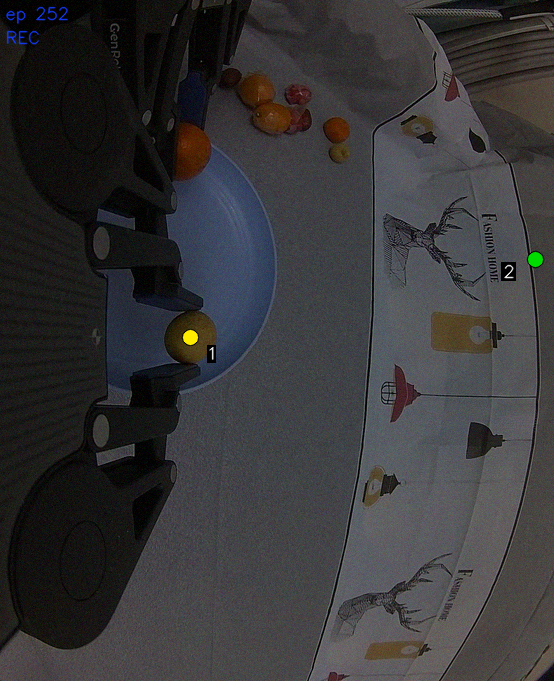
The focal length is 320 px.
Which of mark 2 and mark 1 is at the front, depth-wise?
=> mark 1
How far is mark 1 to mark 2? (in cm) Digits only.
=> 56.7
